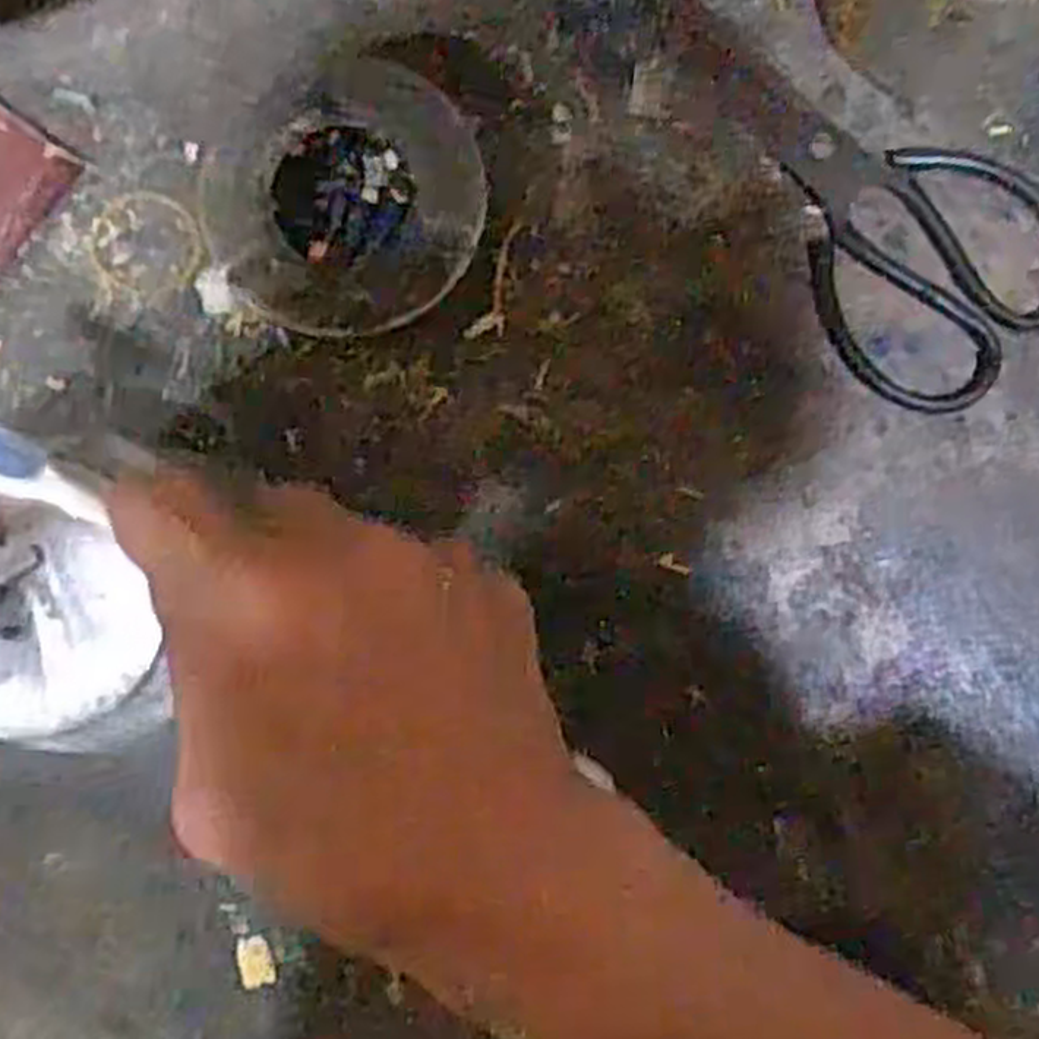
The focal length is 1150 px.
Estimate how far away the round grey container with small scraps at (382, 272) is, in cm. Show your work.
Endpoints: (348, 56), (346, 338)
True span ≈ 11.2 cm
Span in the image = √((348 - 346)² + (338 - 56)²) = 282 px
Depth = focal length × true span / span in the image = 1150 × 11.2 / 282 = 45.7 cm
